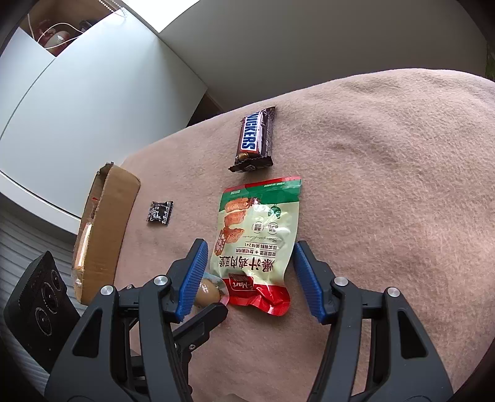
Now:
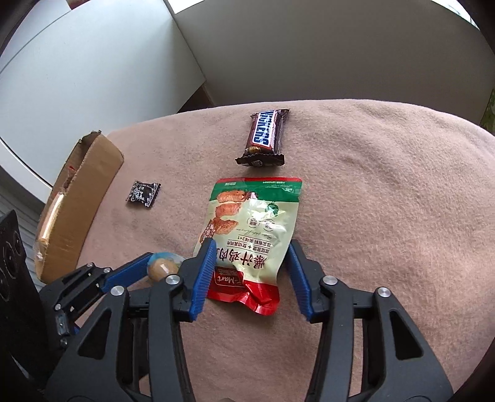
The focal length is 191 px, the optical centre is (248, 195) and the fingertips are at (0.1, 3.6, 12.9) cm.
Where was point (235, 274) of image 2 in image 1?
[246, 279]
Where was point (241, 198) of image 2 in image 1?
[245, 205]
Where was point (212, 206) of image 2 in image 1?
[221, 216]
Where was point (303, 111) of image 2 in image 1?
[290, 104]
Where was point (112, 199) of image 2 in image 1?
[135, 221]
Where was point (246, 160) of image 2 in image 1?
[239, 167]
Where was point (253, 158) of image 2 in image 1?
[244, 164]
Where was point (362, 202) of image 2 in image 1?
[356, 189]
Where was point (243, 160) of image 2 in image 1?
[236, 167]
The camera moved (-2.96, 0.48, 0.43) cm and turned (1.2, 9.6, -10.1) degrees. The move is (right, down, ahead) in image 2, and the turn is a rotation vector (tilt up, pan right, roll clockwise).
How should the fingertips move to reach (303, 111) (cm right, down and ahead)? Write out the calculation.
Match in image 1: (290, 104)
Lens distortion: noticeable, but triangulation still works here
With the camera's turn undone = (290, 104) rotated by (-1.2, -9.6, 10.1) degrees = (272, 117)
Shift in x = 272 - 303 = -31 px
Pixels from centre = 272 - 248 = 24 px
Depth = (focal length * move right - pixels from centre * move ahead) / shift = (191 * (-2.96) - 24 * 0.43) / (-31) = (-565.36 - 10.32) / (-31) = -575.68 / (-31) = 18.6 cm
Right of the camera ≈ 5.9 cm
Down from the camera ≈ -9.1 cm
Offset = (right, down, depth) - fingertips = (5.9, -9.1, 18.6) - (0.1, 3.6, 12.9) = (5.8, -12.7, 5.7) cm
Would closing now pinch that exact spot? no
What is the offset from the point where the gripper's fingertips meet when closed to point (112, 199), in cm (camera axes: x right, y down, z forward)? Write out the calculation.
Match in image 1: (135, 221)
Lens distortion: too large to triangulate
Estimated depth ≈ 21.8 cm
Right of the camera ≈ -19.0 cm
Down from the camera ≈ 0.6 cm
Offset = (right, down, depth) - fingertips = (-19.0, 0.6, 21.8) - (0.1, 3.6, 12.9) = (-19.1, -3.0, 8.9) cm
Would closing now pinch that exact spot? no
